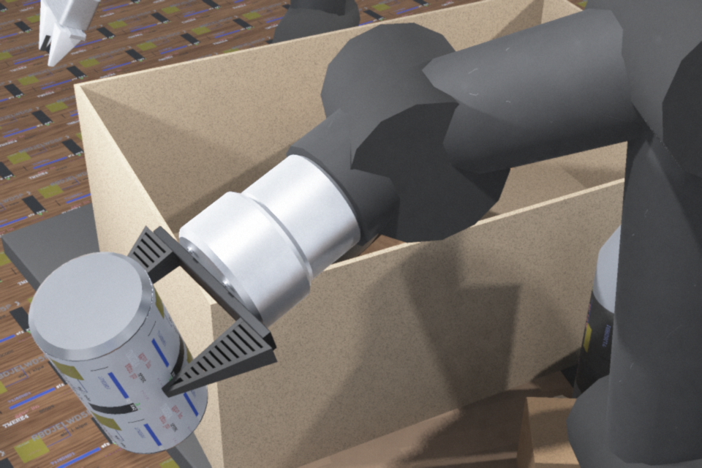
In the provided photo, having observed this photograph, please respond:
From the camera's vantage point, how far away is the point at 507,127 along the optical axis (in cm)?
58.3

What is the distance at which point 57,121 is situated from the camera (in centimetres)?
333.4

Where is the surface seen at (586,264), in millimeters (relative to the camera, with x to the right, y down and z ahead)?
(224, 29, 1013)

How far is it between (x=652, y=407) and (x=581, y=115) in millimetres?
206

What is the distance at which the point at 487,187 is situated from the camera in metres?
0.633

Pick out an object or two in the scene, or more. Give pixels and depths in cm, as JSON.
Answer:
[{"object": "can", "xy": [117, 350], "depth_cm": 53.4}]

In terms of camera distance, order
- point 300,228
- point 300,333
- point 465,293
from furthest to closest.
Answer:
point 465,293
point 300,333
point 300,228

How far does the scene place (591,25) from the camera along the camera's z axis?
1.814 ft

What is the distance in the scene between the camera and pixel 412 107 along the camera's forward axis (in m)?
0.592

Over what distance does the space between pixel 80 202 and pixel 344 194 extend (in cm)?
247.5

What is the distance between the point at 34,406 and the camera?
2.327 meters

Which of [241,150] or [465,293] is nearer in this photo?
[465,293]

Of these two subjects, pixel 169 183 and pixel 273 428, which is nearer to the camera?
pixel 273 428

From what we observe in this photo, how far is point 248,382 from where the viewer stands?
0.888m

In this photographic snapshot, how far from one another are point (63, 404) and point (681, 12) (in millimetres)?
2051

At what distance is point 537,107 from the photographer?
568 mm

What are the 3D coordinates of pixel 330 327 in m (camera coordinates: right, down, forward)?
(-0.018, 0.079, 0.897)

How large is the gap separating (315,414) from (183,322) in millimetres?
144
